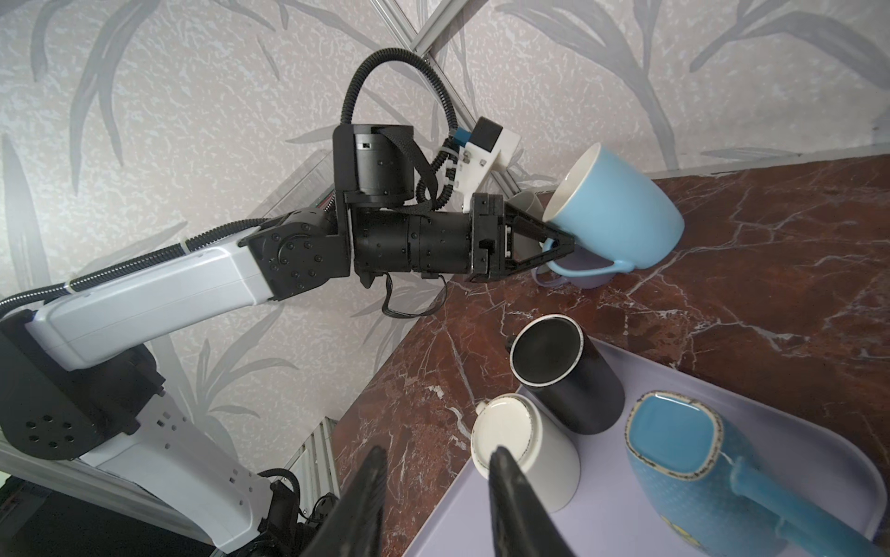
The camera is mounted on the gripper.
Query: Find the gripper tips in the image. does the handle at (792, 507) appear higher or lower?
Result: lower
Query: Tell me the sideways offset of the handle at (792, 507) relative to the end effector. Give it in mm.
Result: 193 millimetres right
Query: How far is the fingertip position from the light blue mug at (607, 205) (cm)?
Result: ~26.2 centimetres
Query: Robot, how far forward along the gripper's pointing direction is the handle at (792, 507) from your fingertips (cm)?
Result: ~3.5 centimetres
